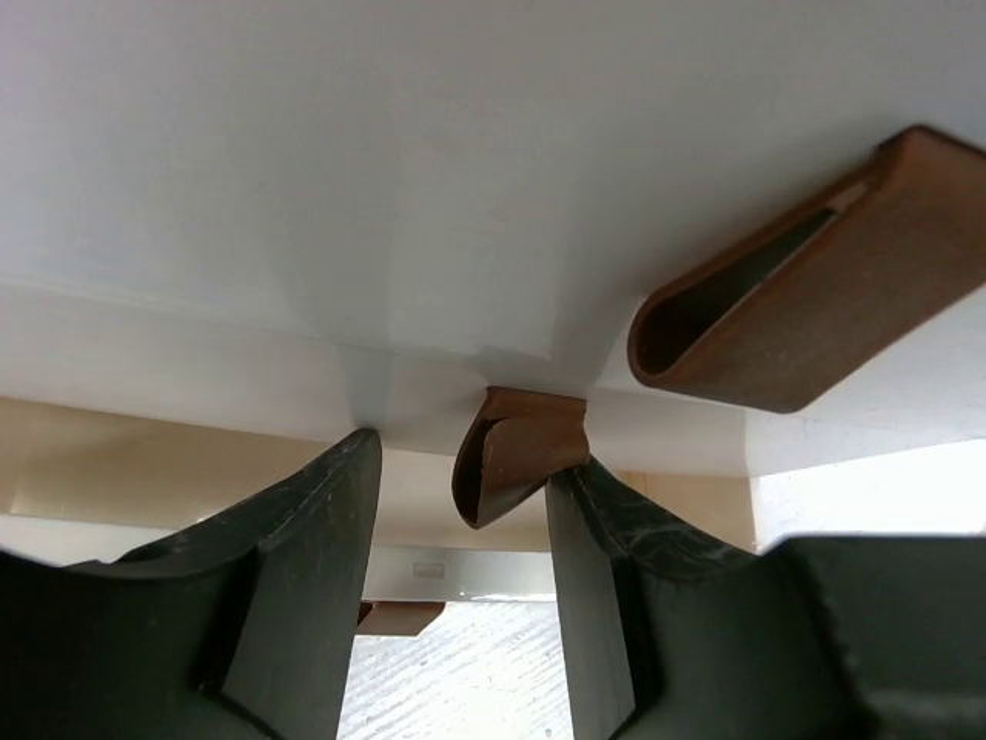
Question: quick depth q: does the larger brown handle located at (803, 285) need to go farther from the cam or closer to the cam to get to the small brown handle located at (521, 450)?
Answer: farther

Question: From the viewpoint of the camera, is the larger brown handle located at (803, 285) to the right or left of the small brown handle located at (521, 450)?
Answer: right

Question: Take the small brown handle located at (521, 450) as the reference point: in the frame, is the larger brown handle located at (803, 285) up or down from it?
Answer: up

